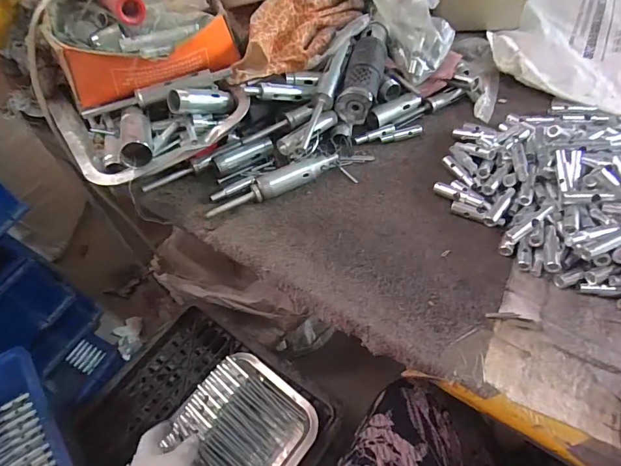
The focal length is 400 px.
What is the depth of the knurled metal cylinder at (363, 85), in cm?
46.8
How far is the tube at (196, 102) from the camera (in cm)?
42.0
